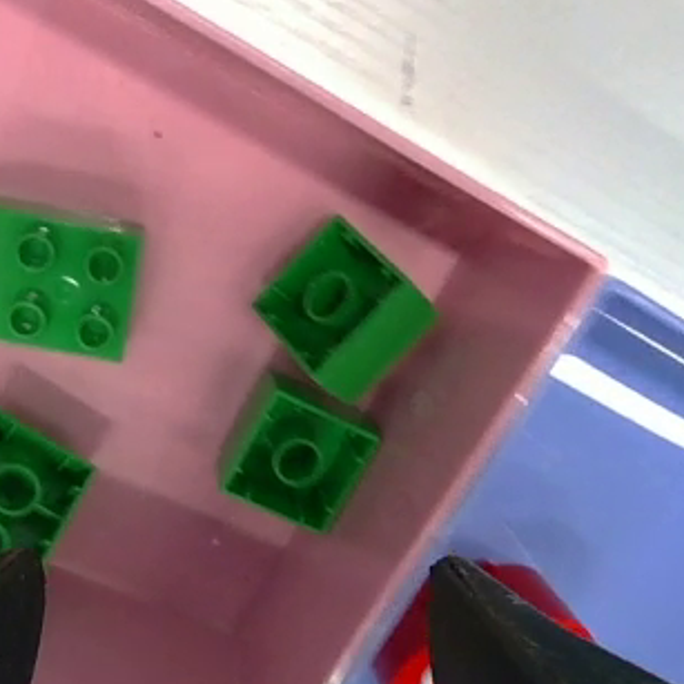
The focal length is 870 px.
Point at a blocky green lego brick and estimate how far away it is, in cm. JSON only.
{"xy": [346, 313], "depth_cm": 21.2}
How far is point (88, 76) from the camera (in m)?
0.207
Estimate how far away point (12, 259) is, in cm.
20.3
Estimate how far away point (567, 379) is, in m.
0.250
